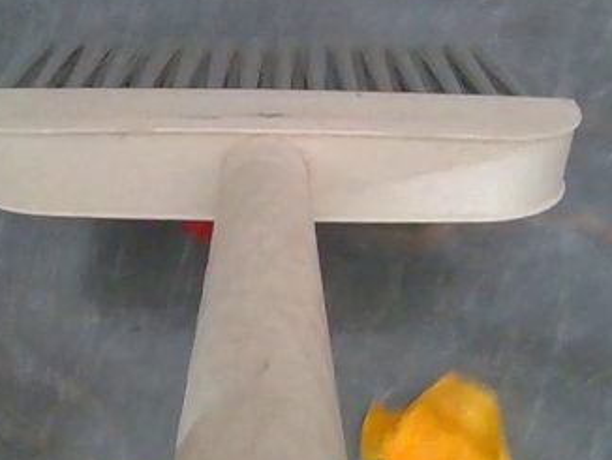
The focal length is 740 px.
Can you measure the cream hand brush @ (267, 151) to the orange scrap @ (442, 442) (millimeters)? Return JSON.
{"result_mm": 116}
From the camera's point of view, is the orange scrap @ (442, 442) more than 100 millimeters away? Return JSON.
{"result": true}
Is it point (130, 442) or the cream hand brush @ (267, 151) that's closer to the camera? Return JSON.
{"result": "cream hand brush @ (267, 151)"}
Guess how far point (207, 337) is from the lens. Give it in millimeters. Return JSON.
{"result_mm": 109}
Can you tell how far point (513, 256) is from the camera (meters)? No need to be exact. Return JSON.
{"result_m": 0.26}
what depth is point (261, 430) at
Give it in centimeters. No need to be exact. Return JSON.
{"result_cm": 9}
